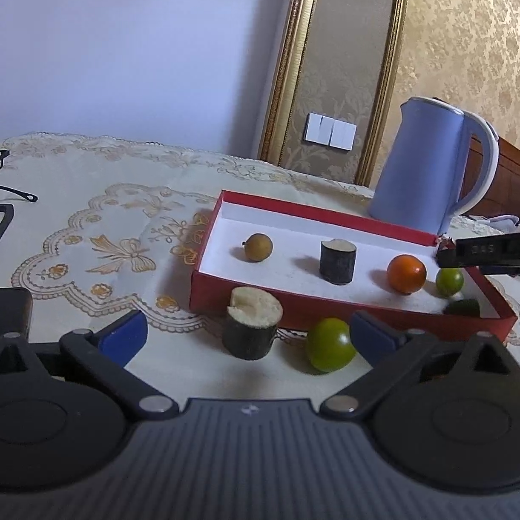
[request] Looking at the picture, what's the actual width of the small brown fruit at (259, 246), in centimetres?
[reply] 3
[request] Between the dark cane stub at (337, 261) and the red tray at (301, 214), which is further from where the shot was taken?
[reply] red tray
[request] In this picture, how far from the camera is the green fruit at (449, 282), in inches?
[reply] 11
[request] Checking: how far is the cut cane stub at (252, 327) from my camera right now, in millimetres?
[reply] 175
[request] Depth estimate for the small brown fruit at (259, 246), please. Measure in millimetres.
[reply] 289
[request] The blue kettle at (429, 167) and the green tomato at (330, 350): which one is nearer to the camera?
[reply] green tomato
